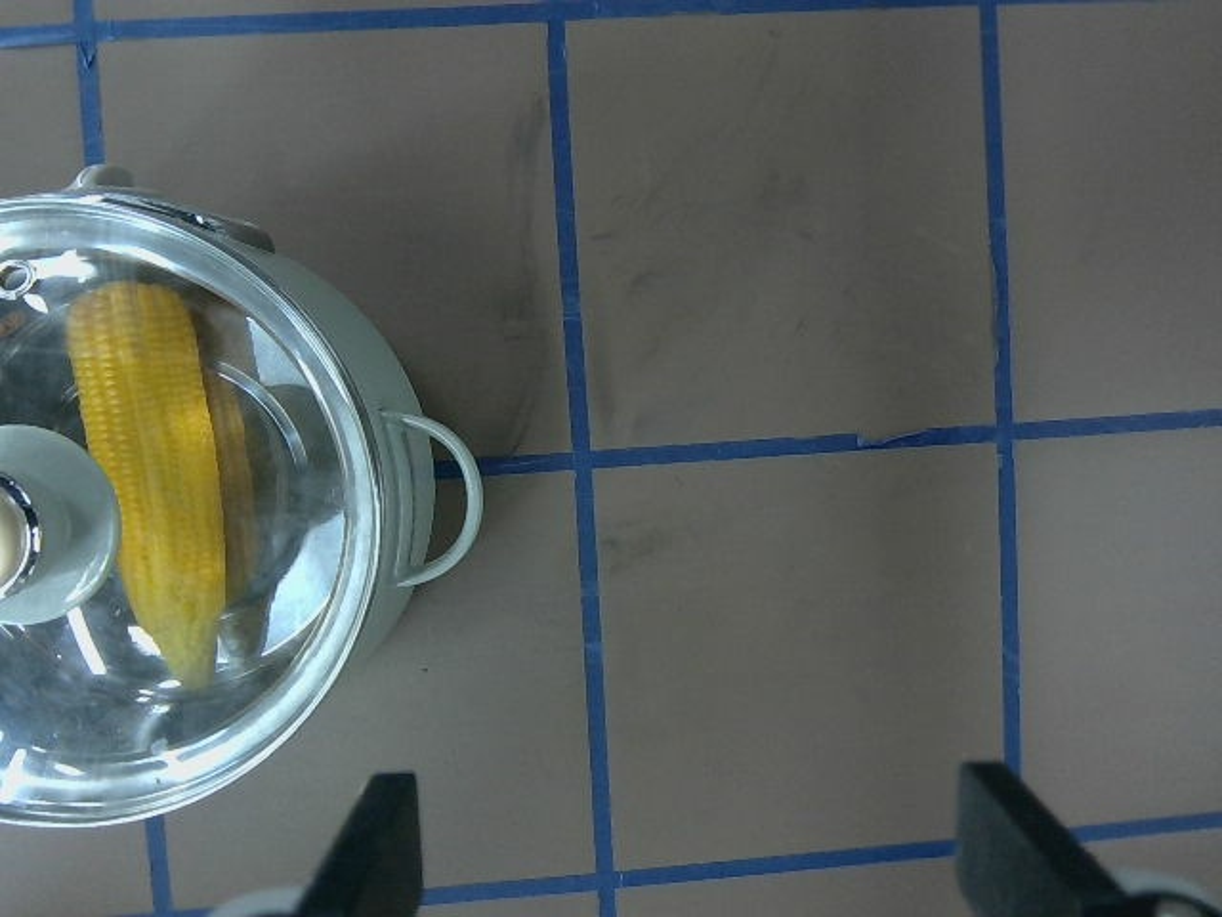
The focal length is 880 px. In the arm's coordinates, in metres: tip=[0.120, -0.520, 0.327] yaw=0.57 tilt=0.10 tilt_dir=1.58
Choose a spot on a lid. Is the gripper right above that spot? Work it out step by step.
Lid: at (188, 486)
Going straight down, the gripper lands at: (608, 560)
Error right in the image ≈ -0.186 m
Error up in the image ≈ 0.048 m
Image right, in the arm's axes = (cos(yaw), sin(yaw)) = (cos(0.57), sin(0.57)) = (0.842, 0.540)
Image up, in the arm's axes = (-sin(yaw), cos(yaw)) = (-0.540, 0.842)
Move = error right × image right + error up × image up = -0.186 × (0.842, 0.540) + 0.048 × (-0.540, 0.842) = (-0.183, -0.060) m
New position = tip + move = (0.120, -0.520) + (-0.183, -0.060) = (-0.063, -0.580) m
Distance to move = √((-0.183)² + (-0.060)²) = 0.193 m
Lined up (within 0.02 m)? 0.193 ≥ 0.02, so no
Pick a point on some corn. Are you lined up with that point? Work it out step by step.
Corn: at (134, 348)
Going straight down, the gripper lands at: (608, 560)
Error right in the image ≈ -0.204 m
Error up in the image ≈ 0.107 m
Image right, in the arm's axes = (cos(yaw), sin(yaw)) = (cos(0.57), sin(0.57)) = (0.842, 0.540)
Image up, in the arm's axes = (-sin(yaw), cos(yaw)) = (-0.540, 0.842)
Move = error right × image right + error up × image up = -0.204 × (0.842, 0.540) + 0.107 × (-0.540, 0.842) = (-0.230, -0.020) m
New position = tip + move = (0.120, -0.520) + (-0.230, -0.020) = (-0.110, -0.540) m
Distance to move = √((-0.230)² + (-0.020)²) = 0.231 m
Lined up (within 0.02 m)? 0.231 ≥ 0.02, so no
